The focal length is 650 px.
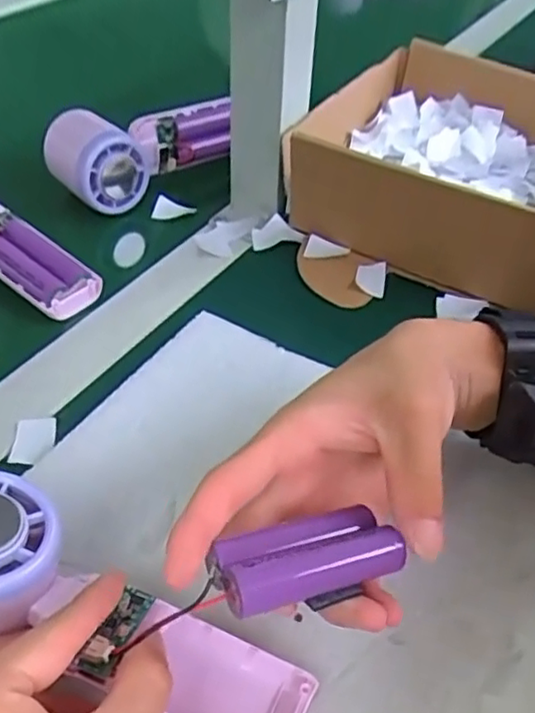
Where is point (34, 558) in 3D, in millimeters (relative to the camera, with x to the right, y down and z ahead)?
(-84, 74, 233)

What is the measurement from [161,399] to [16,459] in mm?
80

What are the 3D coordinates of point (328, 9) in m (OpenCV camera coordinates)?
(0.090, -0.474, 1.014)

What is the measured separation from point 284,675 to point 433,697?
6.4cm

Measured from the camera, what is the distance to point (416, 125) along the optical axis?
0.562 metres

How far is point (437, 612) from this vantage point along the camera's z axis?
27.5cm

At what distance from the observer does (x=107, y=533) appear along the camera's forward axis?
29.6 cm

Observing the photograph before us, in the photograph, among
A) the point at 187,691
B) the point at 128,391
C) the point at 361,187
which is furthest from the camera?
the point at 361,187

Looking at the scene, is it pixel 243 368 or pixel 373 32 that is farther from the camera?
pixel 373 32

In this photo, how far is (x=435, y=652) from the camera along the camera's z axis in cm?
26.2

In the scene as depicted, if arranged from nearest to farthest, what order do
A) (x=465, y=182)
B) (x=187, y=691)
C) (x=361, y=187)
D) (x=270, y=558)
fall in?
(x=270, y=558), (x=187, y=691), (x=361, y=187), (x=465, y=182)

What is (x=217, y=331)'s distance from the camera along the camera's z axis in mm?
398

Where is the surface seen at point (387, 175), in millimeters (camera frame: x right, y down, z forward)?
(76, -109, 431)

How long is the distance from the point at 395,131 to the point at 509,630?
415 mm

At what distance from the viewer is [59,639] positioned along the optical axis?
0.670 ft

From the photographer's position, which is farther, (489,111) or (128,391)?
(489,111)

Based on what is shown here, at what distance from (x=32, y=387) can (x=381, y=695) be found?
25.2 centimetres

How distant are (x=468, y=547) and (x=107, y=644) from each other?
0.173m

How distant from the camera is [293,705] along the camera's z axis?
23.9cm

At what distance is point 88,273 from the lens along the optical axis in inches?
17.12

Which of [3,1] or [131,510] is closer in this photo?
[131,510]

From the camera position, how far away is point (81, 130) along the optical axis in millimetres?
506

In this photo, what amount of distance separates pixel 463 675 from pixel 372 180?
1.003 ft
